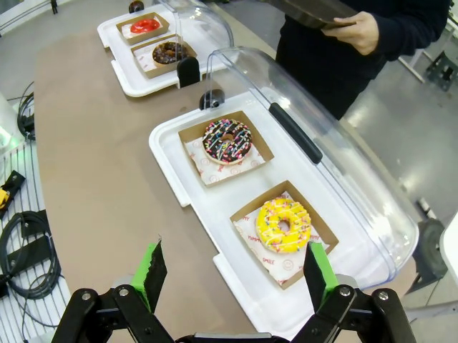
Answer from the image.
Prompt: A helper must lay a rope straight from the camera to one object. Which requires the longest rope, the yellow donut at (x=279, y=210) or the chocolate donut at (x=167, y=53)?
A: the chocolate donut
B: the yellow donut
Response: A

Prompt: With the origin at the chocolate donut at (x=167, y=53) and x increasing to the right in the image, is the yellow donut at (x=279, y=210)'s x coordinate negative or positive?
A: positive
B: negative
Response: A

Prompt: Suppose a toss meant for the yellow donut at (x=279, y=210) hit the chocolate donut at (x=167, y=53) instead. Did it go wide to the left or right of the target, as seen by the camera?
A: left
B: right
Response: A

